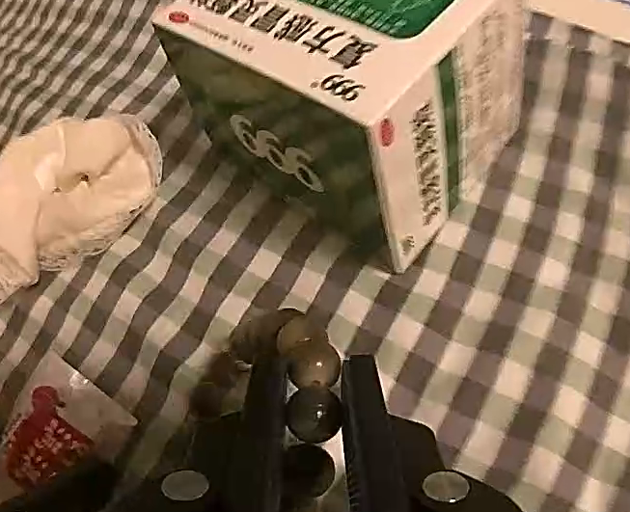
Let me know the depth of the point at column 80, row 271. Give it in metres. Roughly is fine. 0.22 metres
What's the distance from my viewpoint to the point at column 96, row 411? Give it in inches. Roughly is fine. 7 inches
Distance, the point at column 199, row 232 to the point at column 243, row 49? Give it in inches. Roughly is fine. 4 inches
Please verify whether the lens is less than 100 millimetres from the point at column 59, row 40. no
